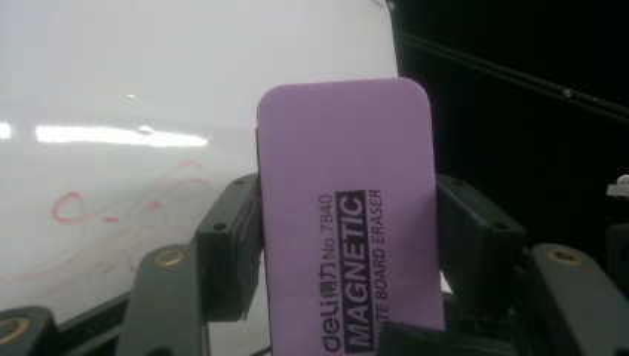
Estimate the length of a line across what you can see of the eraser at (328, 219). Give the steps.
Actual size ≈ 4.4 cm
Endpoints: (265, 224), (435, 212)
Size in the image = √((435 − 265)² + (224 − 212)²) = 170 px
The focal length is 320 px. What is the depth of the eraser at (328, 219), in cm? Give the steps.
Depth = focal length × actual size ÷ size in the image = 320 × 4.4 ÷ 170 = 8.3 cm
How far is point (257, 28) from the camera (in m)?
0.201
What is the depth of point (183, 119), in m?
0.156
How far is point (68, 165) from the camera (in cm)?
12.0
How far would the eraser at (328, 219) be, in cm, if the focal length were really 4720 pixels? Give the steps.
Depth = focal length × actual size ÷ size in the image = 4720 × 4.4 ÷ 170 = 122.2 cm
